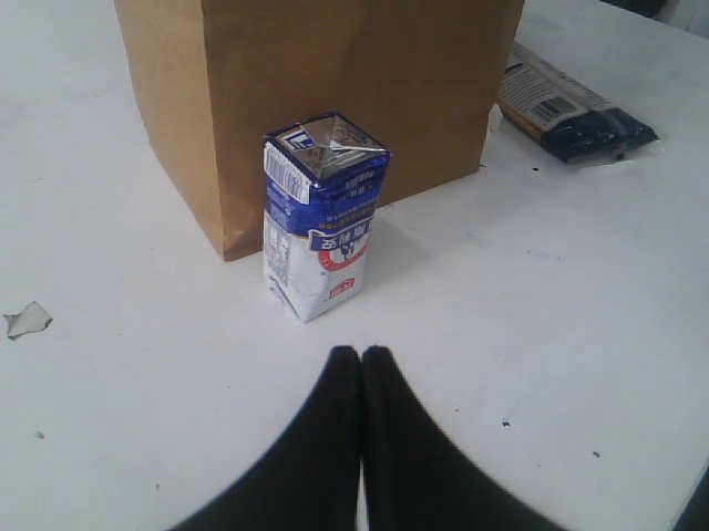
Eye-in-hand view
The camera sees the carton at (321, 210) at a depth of 24.3 cm.
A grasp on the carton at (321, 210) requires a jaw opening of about 5.4 cm.
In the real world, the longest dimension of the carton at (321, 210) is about 10.7 cm.
